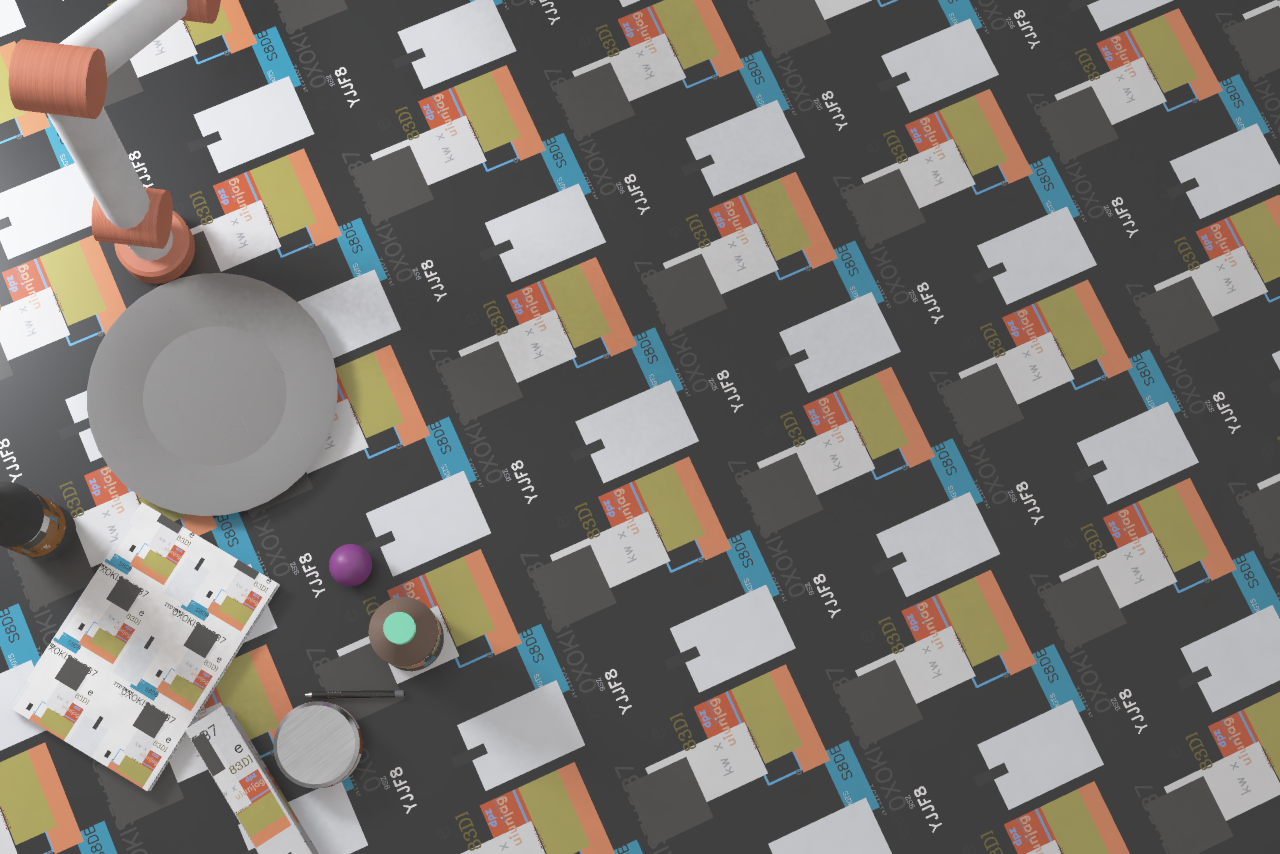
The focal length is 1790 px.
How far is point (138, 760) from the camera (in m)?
1.781
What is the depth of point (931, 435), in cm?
189.0
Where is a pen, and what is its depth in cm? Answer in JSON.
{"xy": [355, 694], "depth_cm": 180.8}
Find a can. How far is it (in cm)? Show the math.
Position in the image: (318, 745)
Opposite edges: (286, 776), (349, 713)
Apparent size = sqrt((349 - 286)^2 + (776 - 713)^2) = 89 px
Actual size ≈ 8.6 cm
Distance = focal length * actual size / apparent size = 1790 * 8.6 / 89 = 173.0 cm
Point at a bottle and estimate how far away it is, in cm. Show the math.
Position in the image: (406, 634)
Opposite edges: (379, 607), (432, 661)
Apparent size = sqrt((432 - 379)^2 + (661 - 607)^2) = 76 px
Actual size ≈ 7.4 cm
Distance = focal length * actual size / apparent size = 1790 * 7.4 / 76 = 174.3 cm
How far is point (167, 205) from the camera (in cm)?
178.7
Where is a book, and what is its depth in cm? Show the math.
Position in the image: (144, 647)
Opposite edges: (78, 749), (208, 543)
Apparent size = sqrt((208 - 78)^2 + (749 - 543)^2) = 244 px
Actual size ≈ 23.9 cm
Distance = focal length * actual size / apparent size = 1790 * 23.9 / 244 = 175.3 cm
